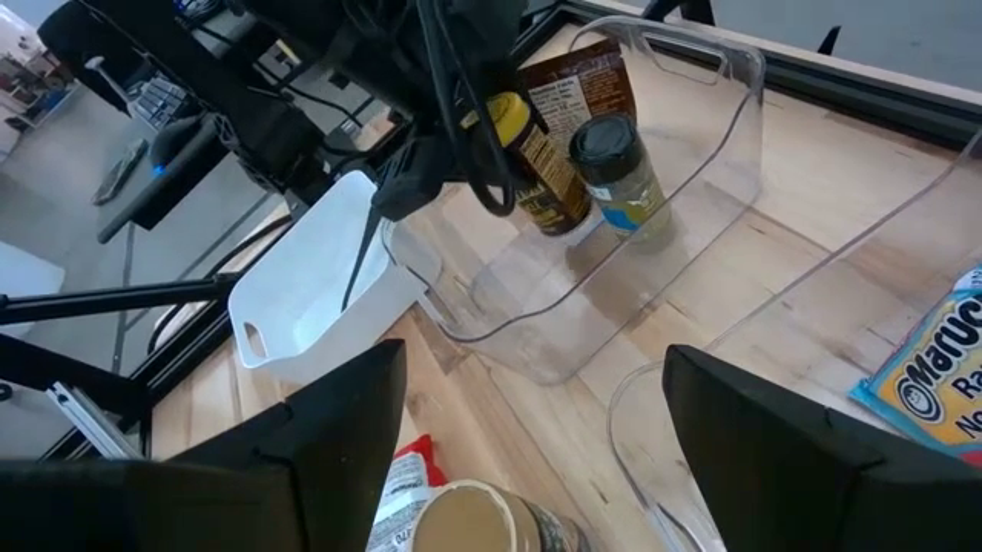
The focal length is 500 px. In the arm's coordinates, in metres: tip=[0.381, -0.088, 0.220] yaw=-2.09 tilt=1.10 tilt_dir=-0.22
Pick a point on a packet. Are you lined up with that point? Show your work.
Packet: pixel (571, 94)
Going straight down, the gripper lands at: (724, 539)
Error right in the image: about -0.013 m
Error up in the image: about 0.283 m
Image right, in the arm's axes = (cos(yaw), sin(yaw)) = (cos(-2.09), sin(-2.09)) = (-0.496, -0.868)
Image up, in the arm's axes = (-sin(yaw), cos(yaw)) = (0.868, -0.496)
Move = error right * image right + error up * image up = -0.013 * (-0.496, -0.868) + 0.283 * (0.868, -0.496) = (0.252, -0.129) m
Target = tip + move = (0.381, -0.088) + (0.252, -0.129) = (0.633, -0.217) m
Distance to move = sqrt(0.252^2 + (-0.129)^2) = 0.283 m
Lined up (within 0.02 m)? 0.283 >= 0.02, so no
